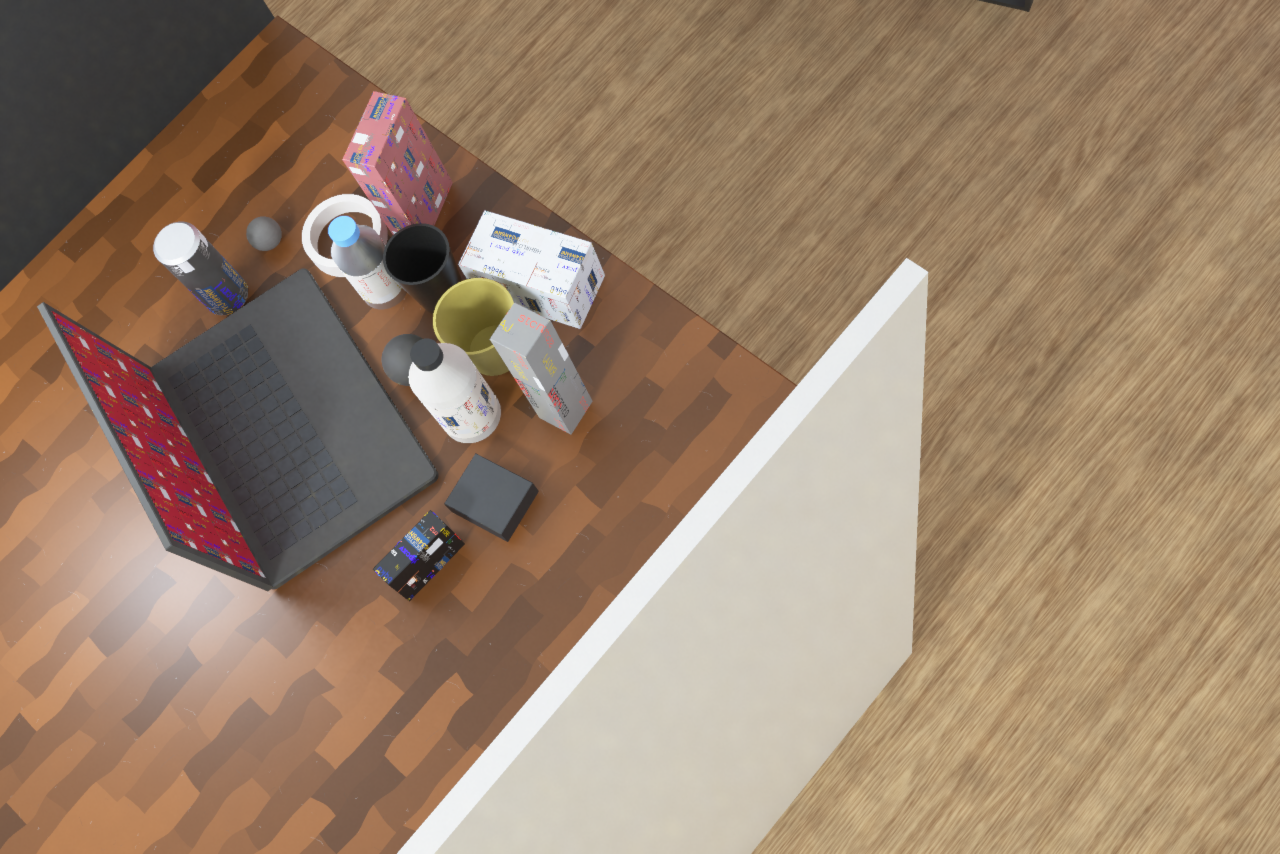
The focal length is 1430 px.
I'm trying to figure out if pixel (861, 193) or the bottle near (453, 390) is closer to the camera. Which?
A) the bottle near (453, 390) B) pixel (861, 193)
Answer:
A
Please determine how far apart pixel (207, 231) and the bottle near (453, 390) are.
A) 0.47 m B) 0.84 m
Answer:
A
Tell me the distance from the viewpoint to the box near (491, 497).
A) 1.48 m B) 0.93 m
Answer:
A
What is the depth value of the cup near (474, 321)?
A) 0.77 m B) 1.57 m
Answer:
B
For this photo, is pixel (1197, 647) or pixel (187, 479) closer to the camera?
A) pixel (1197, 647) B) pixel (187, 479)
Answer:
B
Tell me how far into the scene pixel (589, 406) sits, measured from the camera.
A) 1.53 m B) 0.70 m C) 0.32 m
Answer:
A
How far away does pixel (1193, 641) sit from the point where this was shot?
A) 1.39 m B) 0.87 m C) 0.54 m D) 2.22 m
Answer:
D
